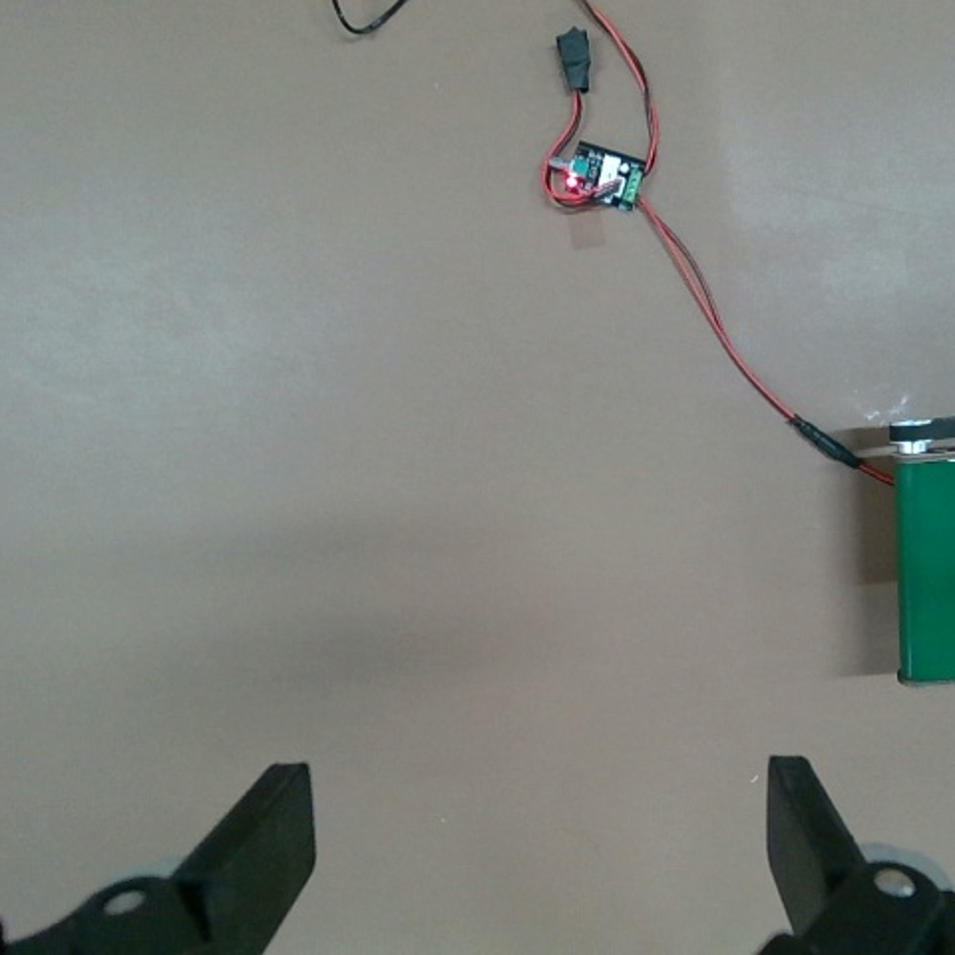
| physical length of the small circuit board at pixel <607, 170> | 5.0 cm |
| required jaw opening for the small circuit board at pixel <607, 170> | 3.4 cm |
| the small circuit board at pixel <607, 170> depth (from camera) | 52.7 cm |
